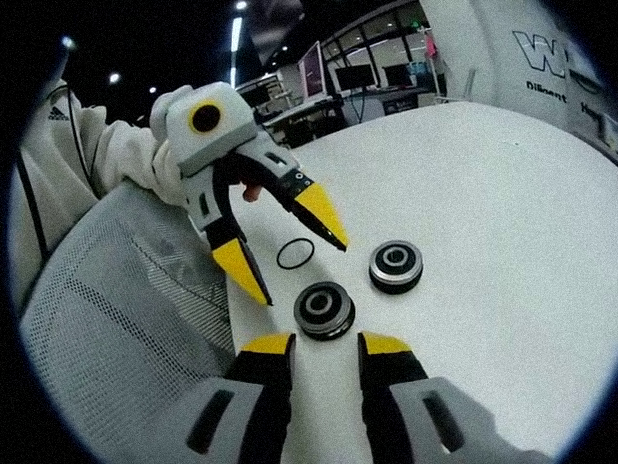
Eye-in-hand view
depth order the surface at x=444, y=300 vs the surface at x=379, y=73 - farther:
The surface at x=379, y=73.
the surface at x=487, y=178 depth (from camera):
20 cm.
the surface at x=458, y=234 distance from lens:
16 cm.
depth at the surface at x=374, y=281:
15 cm.
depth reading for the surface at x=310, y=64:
61 cm.
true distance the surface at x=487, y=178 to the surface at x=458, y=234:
14 cm.
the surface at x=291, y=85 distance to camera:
426 cm.
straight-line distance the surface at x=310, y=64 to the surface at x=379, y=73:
360 cm.
